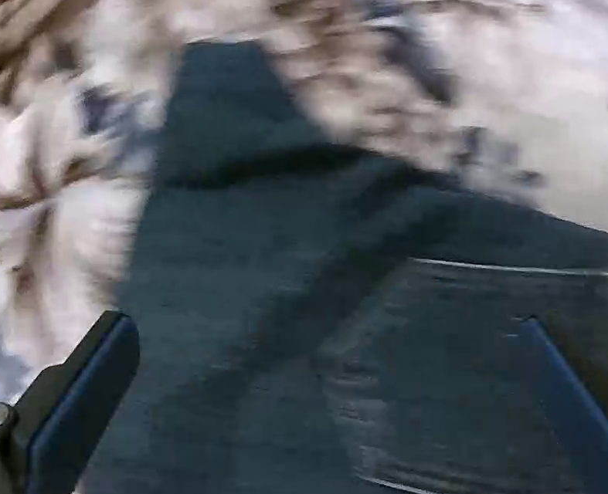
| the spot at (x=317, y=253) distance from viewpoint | 24.2 centimetres |
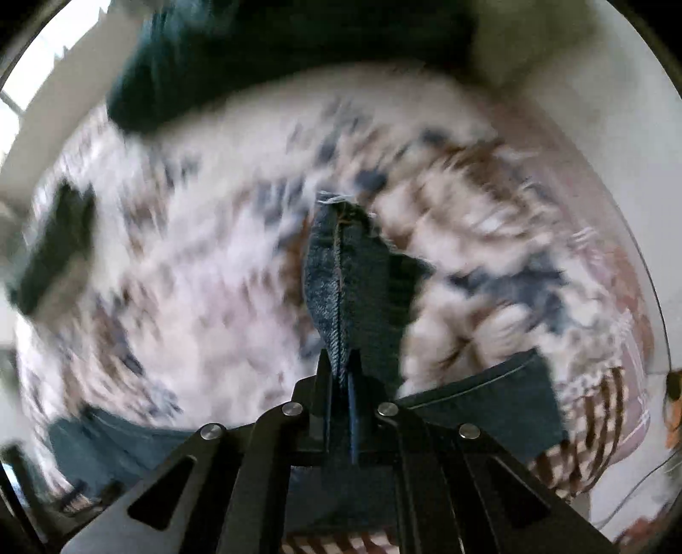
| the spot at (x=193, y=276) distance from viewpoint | 25.2 centimetres |
